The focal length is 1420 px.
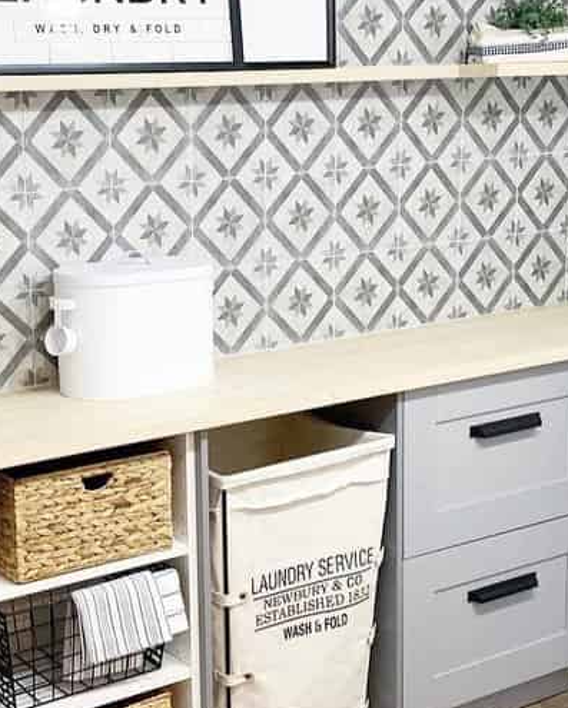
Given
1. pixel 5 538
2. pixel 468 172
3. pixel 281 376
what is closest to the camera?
pixel 5 538

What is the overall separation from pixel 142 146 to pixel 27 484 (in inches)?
34.2

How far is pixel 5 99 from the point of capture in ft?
8.99

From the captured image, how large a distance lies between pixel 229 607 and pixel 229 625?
4 centimetres

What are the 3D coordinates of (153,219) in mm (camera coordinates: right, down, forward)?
(-274, -283, 2988)

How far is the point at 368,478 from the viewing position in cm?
284

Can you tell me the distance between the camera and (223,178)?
3.09m

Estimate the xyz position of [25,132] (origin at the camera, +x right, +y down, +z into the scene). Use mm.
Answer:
(-510, -437, 2777)

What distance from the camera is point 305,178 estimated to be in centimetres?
322

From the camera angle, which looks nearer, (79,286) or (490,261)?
(79,286)

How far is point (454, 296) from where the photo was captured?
354 centimetres

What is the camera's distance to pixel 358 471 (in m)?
2.82

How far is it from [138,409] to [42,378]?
349 mm

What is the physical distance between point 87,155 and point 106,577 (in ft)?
2.79

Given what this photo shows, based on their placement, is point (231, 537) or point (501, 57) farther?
point (501, 57)

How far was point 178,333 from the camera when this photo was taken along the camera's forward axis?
2713mm

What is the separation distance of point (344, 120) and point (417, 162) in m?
0.24

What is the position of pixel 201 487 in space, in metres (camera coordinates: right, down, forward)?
(-0.15, 0.24, 2.61)

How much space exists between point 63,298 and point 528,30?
1346 millimetres

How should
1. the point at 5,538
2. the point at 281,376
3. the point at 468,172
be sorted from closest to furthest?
the point at 5,538 → the point at 281,376 → the point at 468,172

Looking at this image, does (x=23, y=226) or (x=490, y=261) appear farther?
(x=490, y=261)

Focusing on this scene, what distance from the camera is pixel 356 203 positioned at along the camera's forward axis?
10.9ft

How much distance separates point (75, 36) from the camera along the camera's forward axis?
2.76m
